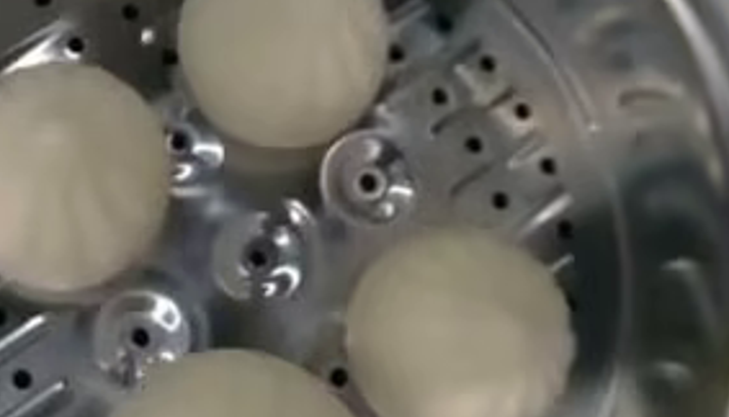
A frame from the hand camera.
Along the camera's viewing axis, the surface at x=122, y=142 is 25.8 centimetres out.
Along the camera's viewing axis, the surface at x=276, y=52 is 28.5 centimetres out.
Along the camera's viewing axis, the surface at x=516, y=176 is 33.5 centimetres out.
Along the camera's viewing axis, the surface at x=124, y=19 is 31.5 centimetres out.
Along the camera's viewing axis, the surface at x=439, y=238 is 29.6 centimetres out.
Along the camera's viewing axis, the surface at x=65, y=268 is 25.7 centimetres out.
